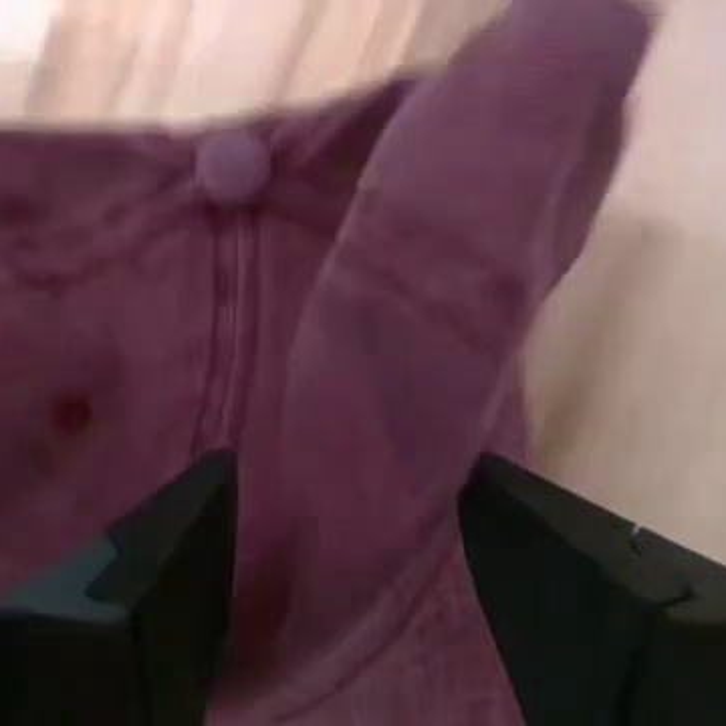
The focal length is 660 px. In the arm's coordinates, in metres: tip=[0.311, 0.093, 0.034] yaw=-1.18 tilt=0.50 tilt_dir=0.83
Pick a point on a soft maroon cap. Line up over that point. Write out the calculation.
Soft maroon cap: at (166, 341)
Spot straight below the gripper: (352, 483)
Error right in the picture ≈ -0.044 m
Error up in the picture ≈ 0.028 m
Picture right, in the arm's axes = (cos(yaw), sin(yaw)) = (cos(-1.18), sin(-1.18)) = (0.381, -0.925)
Picture up, in the arm's axes = (-sin(yaw), cos(yaw)) = (0.925, 0.381)
Move = error right × picture right + error up × picture up = -0.044 × (0.381, -0.925) + 0.028 × (0.925, 0.381) = (0.009, 0.051) m
New position = tip + move = (0.311, 0.093) + (0.009, 0.051) = (0.320, 0.144) m
Distance to move = √(0.009² + 0.051²) = 0.052 m
Lined up before moving (within 0.02 m)? 0.052 ≥ 0.02, so no
